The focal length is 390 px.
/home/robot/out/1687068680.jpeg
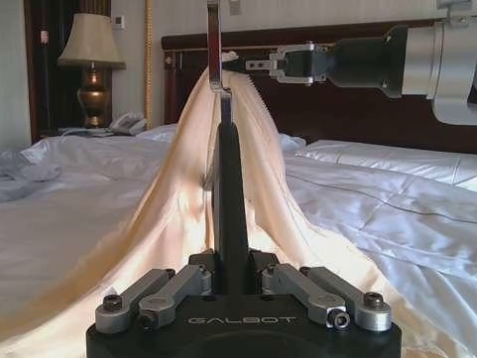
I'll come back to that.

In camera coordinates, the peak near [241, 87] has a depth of 0.41 metres.
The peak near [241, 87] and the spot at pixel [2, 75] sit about 3.53 metres from each other.
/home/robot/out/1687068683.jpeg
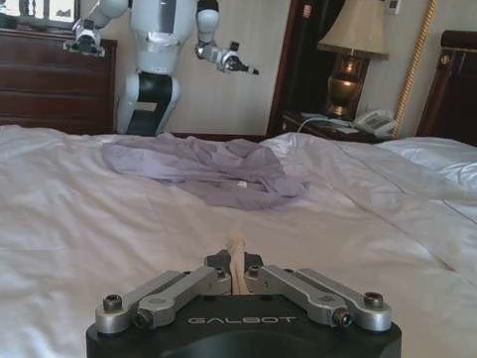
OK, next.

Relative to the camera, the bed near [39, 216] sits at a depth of 0.82 metres.
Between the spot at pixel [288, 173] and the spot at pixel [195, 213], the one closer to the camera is the spot at pixel [195, 213].
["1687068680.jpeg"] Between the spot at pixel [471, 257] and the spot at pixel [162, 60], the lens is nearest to the spot at pixel [471, 257].
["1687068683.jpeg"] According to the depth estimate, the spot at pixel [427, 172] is 1.50 metres from the camera.
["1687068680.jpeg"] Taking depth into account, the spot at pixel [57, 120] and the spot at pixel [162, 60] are 1.62 metres apart.
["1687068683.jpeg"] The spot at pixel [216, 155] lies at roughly 1.27 metres from the camera.
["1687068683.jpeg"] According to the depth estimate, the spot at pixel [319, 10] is 3.48 metres from the camera.
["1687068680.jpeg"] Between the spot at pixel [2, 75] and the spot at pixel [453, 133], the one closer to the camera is the spot at pixel [453, 133].
